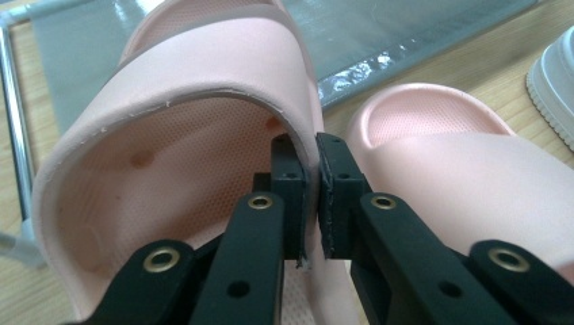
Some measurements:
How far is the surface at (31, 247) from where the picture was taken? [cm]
16
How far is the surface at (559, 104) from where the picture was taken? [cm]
20
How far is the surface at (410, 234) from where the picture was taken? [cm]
6
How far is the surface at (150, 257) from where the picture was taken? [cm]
6
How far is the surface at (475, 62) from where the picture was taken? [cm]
25
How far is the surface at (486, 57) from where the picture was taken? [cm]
25
